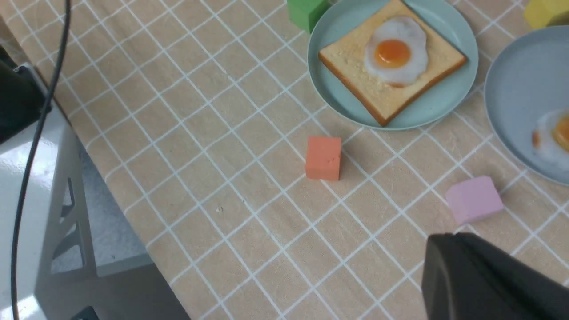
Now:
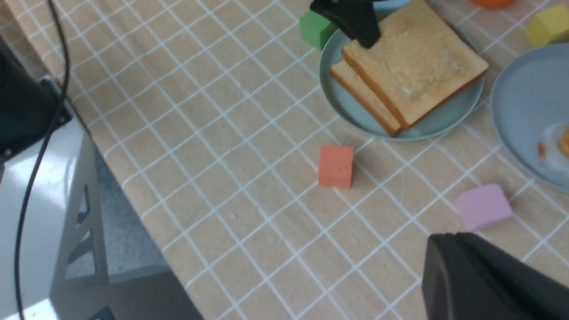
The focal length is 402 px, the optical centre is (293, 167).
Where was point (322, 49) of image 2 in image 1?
[311, 31]
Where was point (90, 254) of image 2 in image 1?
[76, 247]
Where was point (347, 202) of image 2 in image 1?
[335, 194]
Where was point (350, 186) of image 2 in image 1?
[338, 178]
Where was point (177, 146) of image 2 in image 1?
[161, 137]
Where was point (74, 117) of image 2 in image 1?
[54, 107]
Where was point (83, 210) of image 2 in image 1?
[68, 203]
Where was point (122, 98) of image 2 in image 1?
[103, 86]
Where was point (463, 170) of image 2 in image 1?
[454, 160]
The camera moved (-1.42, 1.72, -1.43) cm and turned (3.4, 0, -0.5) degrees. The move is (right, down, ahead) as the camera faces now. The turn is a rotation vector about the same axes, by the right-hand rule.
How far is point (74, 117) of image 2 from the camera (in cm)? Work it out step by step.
Same point in image 1: (54, 107)
Lens distortion: small
With the camera's turn undone = (54, 107) rotated by (-3.4, 0, 0.5) degrees = (56, 129)
Parallax in x = 56 - 74 = -18 px
Pixels from centre = 56 - 293 = -237 px
Depth = (focal length * move right - pixels from centre * move ahead) / parallax = (402 * (-1.42) - (-237) * (-1.43)) / (-18) = (-570.84 - 338.91) / (-18) = -909.75 / (-18) = 50.5 cm
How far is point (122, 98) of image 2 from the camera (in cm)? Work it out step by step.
Same point in image 1: (103, 86)
Lens distortion: small
With the camera's turn undone = (103, 86) rotated by (-3.4, 0, 0.5) degrees = (106, 109)
Parallax in x = 106 - 122 = -16 px
Pixels from centre = 106 - 293 = -187 px
Depth = (focal length * move right - pixels from centre * move ahead) / parallax = (402 * (-1.42) - (-187) * (-1.43)) / (-16) = (-570.84 - 267.41) / (-16) = -838.25 / (-16) = 52.4 cm
